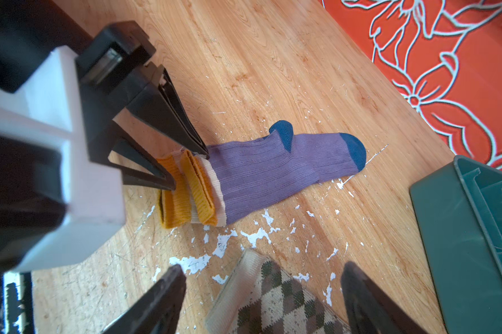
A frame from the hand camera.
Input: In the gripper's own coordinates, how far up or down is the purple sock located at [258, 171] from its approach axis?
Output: Down: 3.7 cm
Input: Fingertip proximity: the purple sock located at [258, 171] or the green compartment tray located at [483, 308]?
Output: The purple sock
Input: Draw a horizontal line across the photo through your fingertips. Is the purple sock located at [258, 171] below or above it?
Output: Above
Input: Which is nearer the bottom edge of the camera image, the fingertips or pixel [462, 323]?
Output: Pixel [462, 323]
